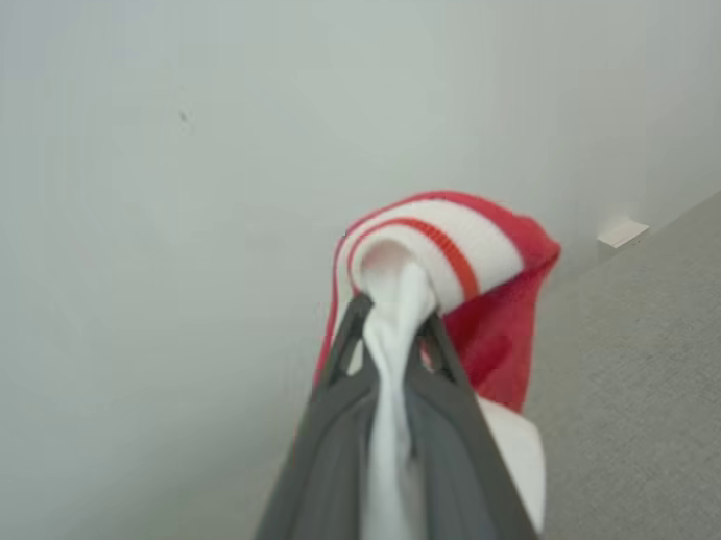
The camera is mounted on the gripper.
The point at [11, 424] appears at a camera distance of 56.7 cm.
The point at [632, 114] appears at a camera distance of 65.3 cm.
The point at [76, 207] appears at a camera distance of 48.6 cm.
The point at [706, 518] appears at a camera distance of 31.3 cm.
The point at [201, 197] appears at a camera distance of 51.9 cm.
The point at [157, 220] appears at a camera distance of 51.6 cm.
